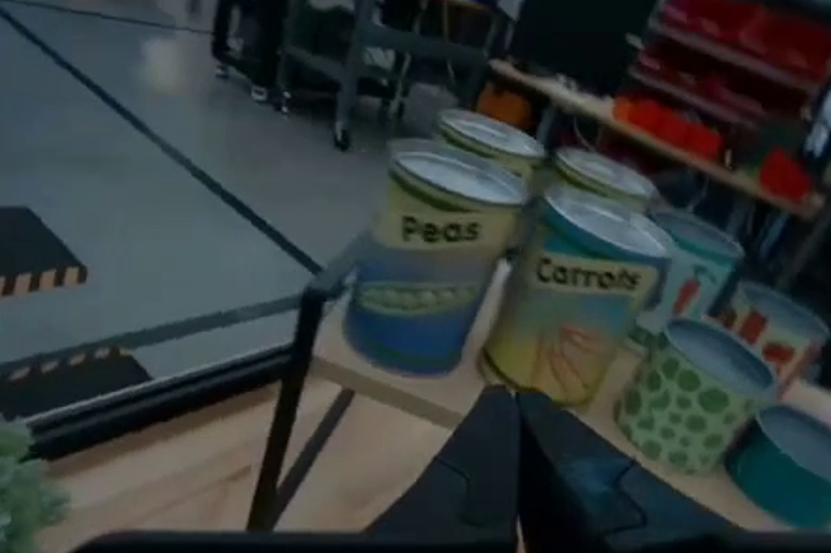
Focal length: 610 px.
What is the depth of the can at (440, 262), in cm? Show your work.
Actual size: about 5.9 cm
Edges: (369, 244), (491, 276)
Size in the image = sqrt((491 - 369)^2 + (276 - 244)^2) = 126 px
Distance from the camera = focal length * actual size / size in the image = 610 * 5.9 / 126 = 28.6 cm
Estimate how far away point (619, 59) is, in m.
4.21
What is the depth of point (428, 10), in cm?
351.7
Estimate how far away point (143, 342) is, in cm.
172.3
